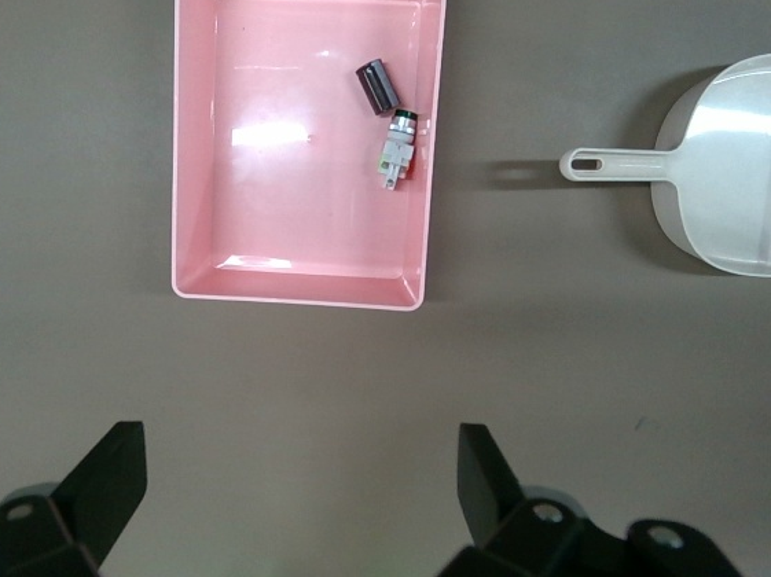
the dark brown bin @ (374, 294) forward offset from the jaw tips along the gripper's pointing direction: not found
